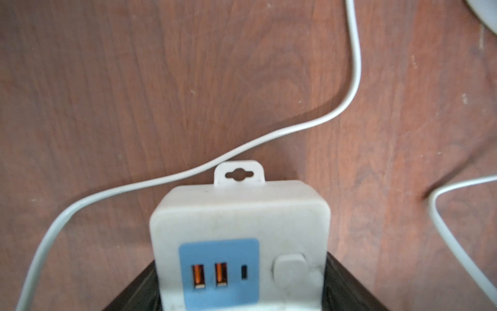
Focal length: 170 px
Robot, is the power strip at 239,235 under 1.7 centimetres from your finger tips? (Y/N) N.
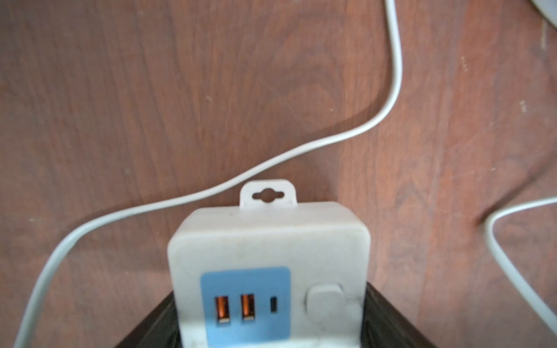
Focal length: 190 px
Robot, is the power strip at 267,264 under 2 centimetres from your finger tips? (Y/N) N.
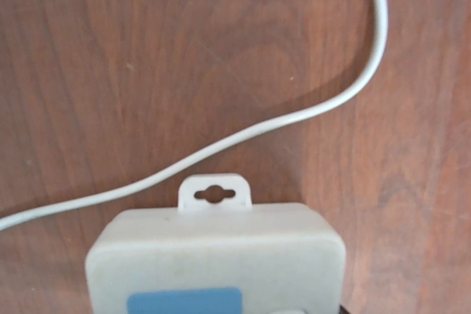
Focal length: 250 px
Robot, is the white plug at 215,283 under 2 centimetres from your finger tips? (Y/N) N.
